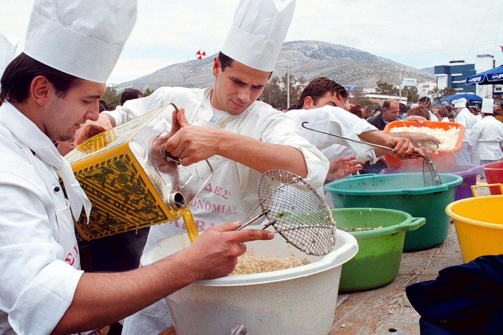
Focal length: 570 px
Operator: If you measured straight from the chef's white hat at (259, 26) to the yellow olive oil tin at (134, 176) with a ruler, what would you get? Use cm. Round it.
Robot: ~82 cm
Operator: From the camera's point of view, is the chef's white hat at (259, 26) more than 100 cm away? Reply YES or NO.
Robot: YES
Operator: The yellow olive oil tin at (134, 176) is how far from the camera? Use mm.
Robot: Close to 1489 mm.
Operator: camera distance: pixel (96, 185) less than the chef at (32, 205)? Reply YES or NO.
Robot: NO
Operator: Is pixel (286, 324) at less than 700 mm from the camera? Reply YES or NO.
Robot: NO
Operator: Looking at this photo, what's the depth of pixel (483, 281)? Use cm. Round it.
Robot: 137 cm.
